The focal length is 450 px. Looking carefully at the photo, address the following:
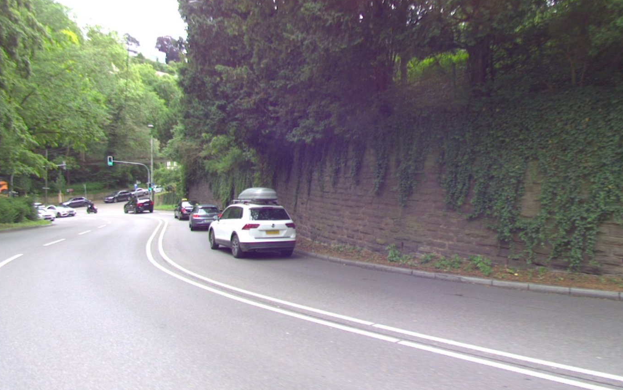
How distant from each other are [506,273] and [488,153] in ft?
8.46

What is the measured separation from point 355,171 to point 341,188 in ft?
3.17

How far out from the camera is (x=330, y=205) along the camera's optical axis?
14.8 meters

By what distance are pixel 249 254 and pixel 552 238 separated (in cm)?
749

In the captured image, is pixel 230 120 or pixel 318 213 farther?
pixel 230 120

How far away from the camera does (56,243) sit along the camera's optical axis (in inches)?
672

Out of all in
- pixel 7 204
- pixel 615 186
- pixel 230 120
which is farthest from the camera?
pixel 7 204

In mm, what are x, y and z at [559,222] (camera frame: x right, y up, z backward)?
(4829, -528, -8811)

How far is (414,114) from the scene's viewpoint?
11.5m

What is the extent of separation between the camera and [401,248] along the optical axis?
11.7m

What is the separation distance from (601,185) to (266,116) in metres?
10.9

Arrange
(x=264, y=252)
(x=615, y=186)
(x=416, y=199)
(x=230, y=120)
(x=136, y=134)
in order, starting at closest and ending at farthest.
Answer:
(x=615, y=186), (x=416, y=199), (x=264, y=252), (x=230, y=120), (x=136, y=134)

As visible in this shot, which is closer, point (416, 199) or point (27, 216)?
point (416, 199)

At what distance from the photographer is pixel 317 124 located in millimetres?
14356

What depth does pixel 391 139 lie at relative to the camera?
12.3m

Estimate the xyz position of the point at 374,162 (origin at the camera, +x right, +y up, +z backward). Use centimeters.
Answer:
(179, 90, -1282)

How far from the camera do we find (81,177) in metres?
76.5

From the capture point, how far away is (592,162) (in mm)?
8499

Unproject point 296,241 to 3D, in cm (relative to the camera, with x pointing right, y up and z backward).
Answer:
(-40, -126, -1273)

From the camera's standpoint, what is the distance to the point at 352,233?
13.5 meters

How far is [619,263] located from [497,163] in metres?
2.94

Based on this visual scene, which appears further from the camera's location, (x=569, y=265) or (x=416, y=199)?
(x=416, y=199)

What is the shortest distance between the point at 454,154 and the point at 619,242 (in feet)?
12.2
